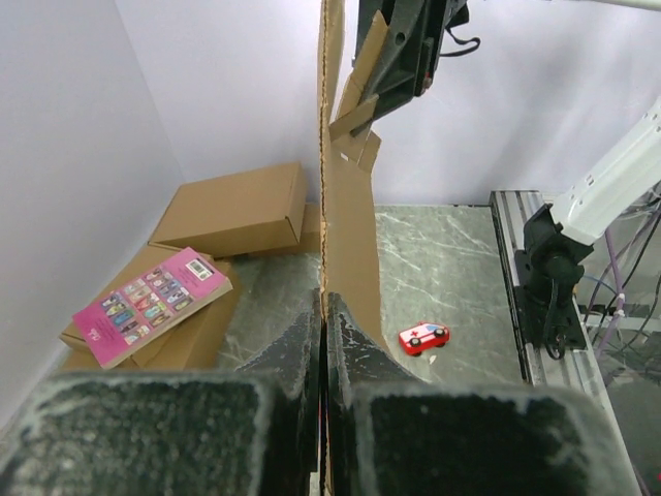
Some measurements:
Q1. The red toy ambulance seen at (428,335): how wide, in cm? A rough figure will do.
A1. 4

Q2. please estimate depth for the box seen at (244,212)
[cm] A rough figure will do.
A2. 70

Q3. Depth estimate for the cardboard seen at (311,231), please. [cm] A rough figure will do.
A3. 75

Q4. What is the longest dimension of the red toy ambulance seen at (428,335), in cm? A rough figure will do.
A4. 7

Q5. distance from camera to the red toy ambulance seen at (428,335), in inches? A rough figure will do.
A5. 23

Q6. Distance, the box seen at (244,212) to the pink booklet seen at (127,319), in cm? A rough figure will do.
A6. 25

